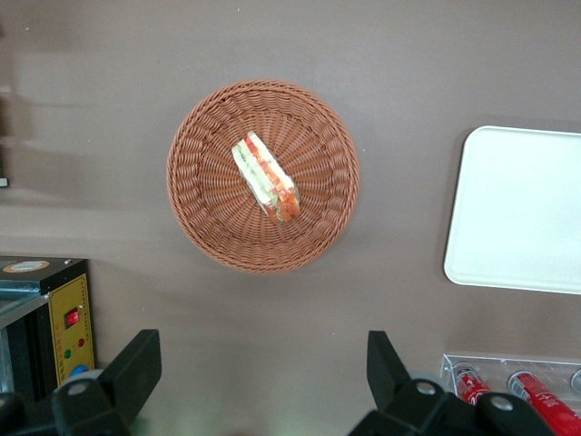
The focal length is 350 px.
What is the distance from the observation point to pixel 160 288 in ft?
2.080

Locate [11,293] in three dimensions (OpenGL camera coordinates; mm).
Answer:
(-404, -102, -503)

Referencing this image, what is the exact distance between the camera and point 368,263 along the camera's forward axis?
2.014 feet

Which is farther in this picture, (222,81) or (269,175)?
(222,81)

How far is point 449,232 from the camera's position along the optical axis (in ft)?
1.960

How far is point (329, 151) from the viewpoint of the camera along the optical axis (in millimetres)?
559

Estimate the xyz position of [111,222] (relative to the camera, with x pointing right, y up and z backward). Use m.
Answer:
(-0.318, 0.001, -0.614)

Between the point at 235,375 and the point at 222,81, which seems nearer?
the point at 222,81

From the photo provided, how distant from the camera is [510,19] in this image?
0.535 meters

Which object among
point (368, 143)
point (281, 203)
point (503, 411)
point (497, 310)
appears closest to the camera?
point (503, 411)

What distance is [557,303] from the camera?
0.617m

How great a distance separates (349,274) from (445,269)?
16.6 centimetres

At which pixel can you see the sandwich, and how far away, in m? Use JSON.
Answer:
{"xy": [265, 177], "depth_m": 0.478}

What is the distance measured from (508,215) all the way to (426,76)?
0.882 feet

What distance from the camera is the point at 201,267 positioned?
2.047 feet

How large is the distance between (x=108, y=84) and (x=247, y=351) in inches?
20.37

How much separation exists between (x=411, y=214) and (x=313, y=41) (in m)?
0.323

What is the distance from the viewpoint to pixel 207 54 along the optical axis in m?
0.558
